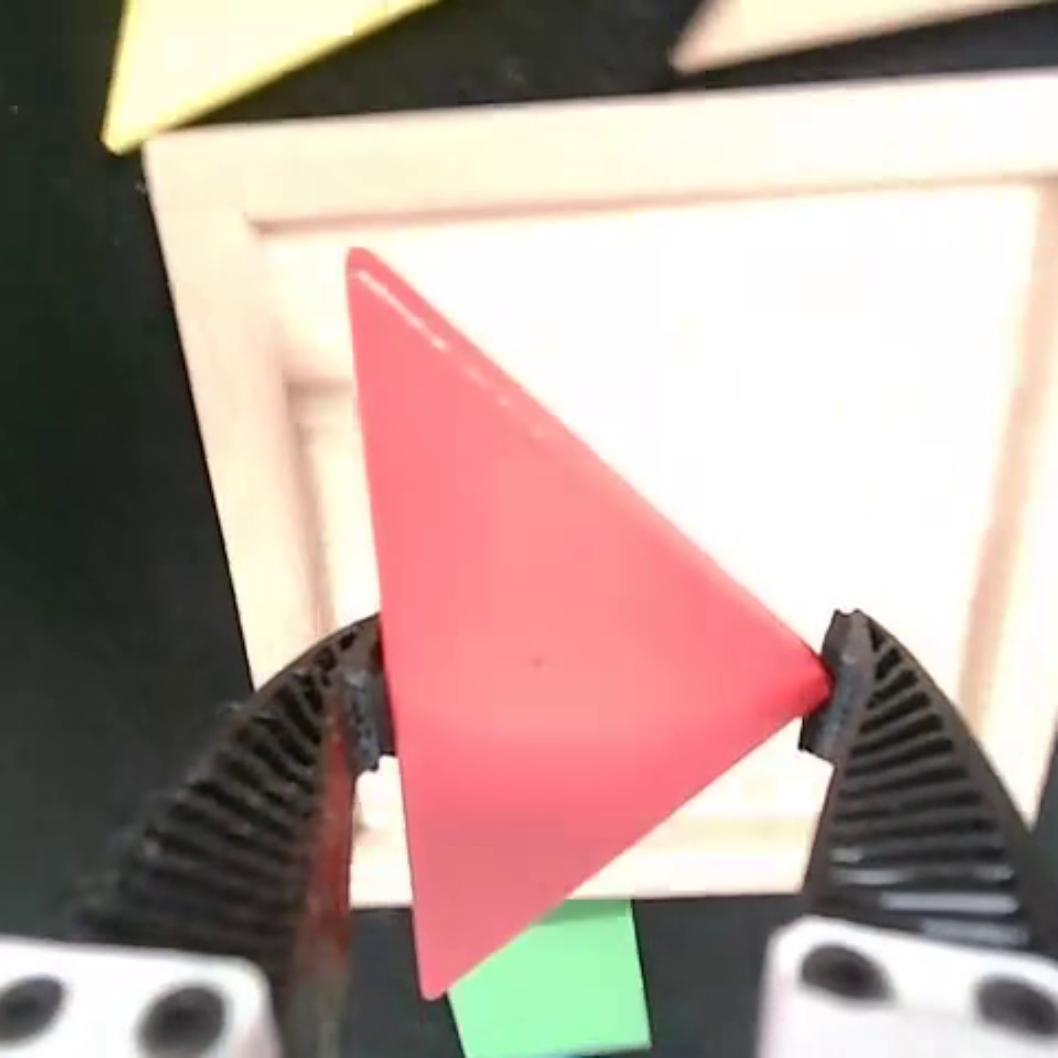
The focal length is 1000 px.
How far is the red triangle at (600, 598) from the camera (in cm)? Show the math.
True size ≈ 3.8 cm
Edge pixels: (382, 623), (735, 584)
Size in pixels = √((735 - 382)² + (623 - 584)²) = 355 px
Depth = focal length · true size / size in pixels = 1000 · 3.8 / 355 = 10.7 cm
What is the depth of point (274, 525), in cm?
15.0
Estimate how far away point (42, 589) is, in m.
0.158
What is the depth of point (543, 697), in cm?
11.2
